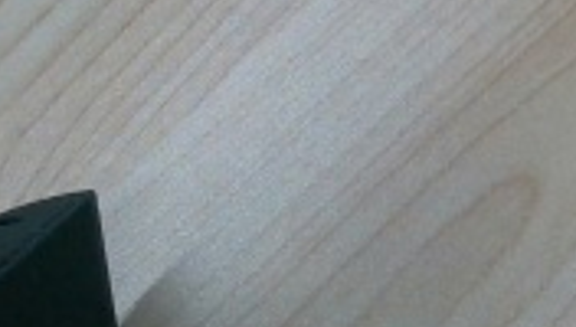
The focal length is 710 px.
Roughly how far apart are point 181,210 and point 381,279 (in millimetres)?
32

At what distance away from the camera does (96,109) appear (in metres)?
0.120

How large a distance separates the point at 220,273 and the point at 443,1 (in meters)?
0.059

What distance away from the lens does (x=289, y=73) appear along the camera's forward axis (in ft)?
0.387

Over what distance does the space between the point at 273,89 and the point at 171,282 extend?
0.035m

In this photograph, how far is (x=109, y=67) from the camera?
123mm

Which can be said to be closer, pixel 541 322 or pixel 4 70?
pixel 541 322

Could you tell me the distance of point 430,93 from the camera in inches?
4.44

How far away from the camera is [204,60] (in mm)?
121

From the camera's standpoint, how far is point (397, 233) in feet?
0.336

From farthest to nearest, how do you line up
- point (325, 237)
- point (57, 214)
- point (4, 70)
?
point (4, 70) > point (325, 237) > point (57, 214)

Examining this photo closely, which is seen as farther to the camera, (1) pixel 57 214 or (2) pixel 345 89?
(2) pixel 345 89

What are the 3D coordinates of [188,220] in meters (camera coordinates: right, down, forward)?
(-0.014, 0.009, 0.108)

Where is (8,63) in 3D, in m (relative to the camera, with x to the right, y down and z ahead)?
(-0.045, -0.016, 0.126)

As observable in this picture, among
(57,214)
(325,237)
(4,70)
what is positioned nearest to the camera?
(57,214)

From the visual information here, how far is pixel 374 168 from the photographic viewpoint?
108mm

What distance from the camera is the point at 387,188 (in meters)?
0.106

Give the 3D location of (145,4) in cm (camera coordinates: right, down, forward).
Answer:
(-2.4, -2.7, 12.8)

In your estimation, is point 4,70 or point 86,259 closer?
point 86,259

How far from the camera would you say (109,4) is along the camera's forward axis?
5.10 inches

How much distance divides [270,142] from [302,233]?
16 mm
